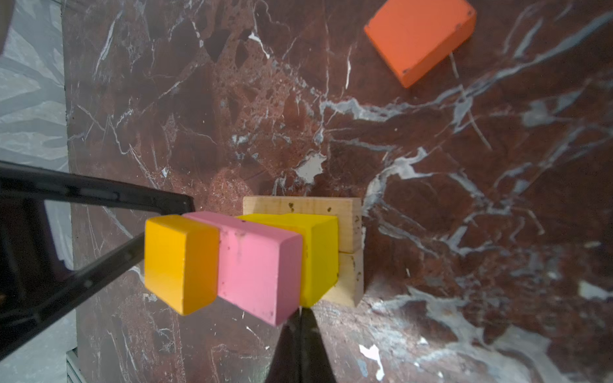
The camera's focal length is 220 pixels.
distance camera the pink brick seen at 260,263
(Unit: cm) 7.7 centimetres
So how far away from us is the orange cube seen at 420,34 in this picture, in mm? 92 millimetres
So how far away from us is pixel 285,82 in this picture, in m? 0.143 metres
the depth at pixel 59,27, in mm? 460 millimetres
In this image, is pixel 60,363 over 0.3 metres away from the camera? yes
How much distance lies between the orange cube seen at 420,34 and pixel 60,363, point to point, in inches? 31.9 inches
